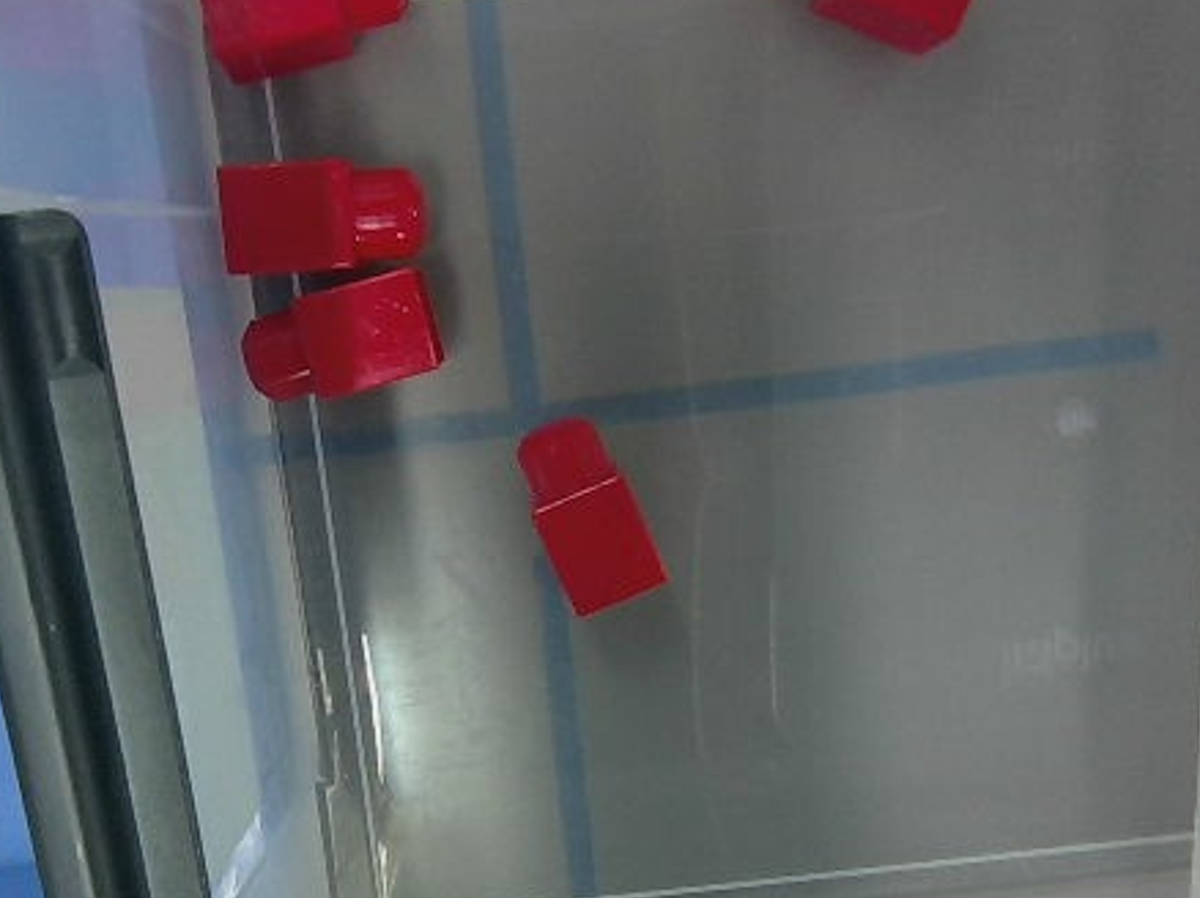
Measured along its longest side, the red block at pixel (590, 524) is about 6.0 centimeters.
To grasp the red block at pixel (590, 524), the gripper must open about 3.0 centimeters.
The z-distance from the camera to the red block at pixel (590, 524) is 38.7 centimeters.
